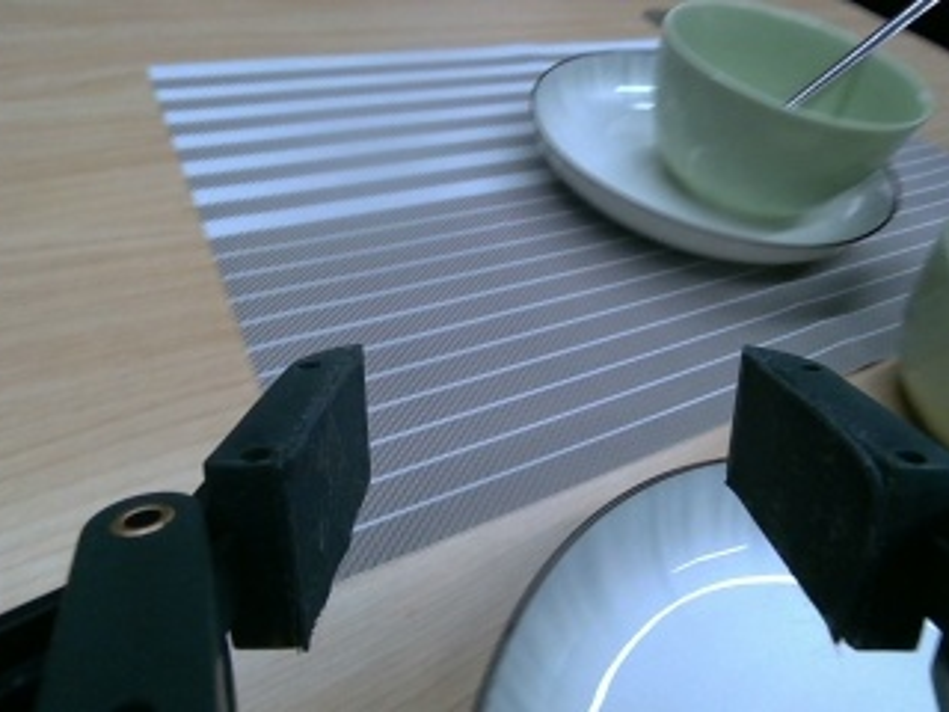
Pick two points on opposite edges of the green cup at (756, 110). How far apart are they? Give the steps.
Actual size ≈ 10.1 cm
Endpoints: (658, 86), (899, 147)
Size in the image = sqrt((899 - 658)^2 + (147 - 86)^2) = 249 px
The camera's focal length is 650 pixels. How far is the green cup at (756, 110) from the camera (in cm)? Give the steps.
Depth = focal length * actual size / size in the image = 650 * 10.1 / 249 = 26.4 cm
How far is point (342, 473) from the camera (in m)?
0.089
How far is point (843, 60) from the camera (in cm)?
31.4
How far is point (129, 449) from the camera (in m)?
0.187
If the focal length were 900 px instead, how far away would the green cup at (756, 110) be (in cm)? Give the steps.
Depth = focal length * actual size / size in the image = 900 * 10.1 / 249 = 36.5 cm
